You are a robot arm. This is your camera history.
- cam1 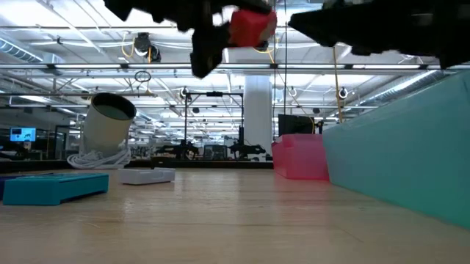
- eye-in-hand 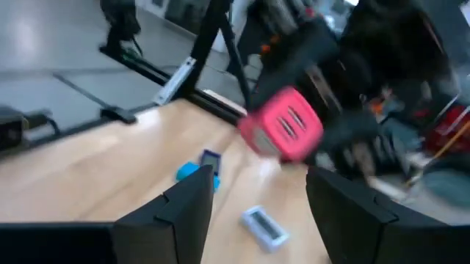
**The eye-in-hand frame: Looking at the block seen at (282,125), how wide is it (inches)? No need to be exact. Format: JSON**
{"estimate_in": 2}

